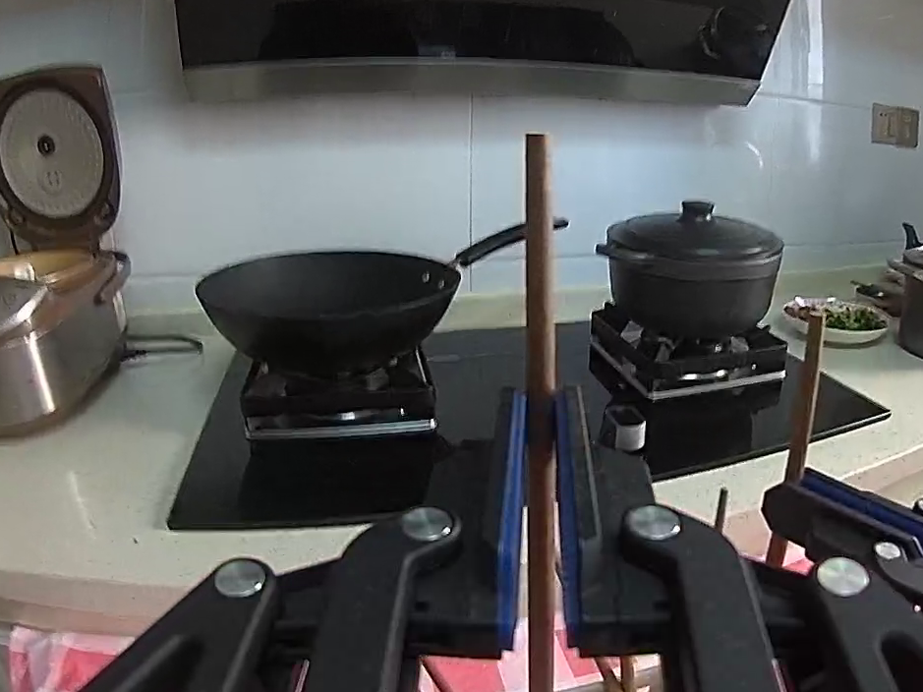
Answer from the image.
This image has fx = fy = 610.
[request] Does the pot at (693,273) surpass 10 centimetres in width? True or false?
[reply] true
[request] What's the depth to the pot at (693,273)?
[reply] 69.3 centimetres
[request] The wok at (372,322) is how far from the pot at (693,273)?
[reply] 36.5 centimetres
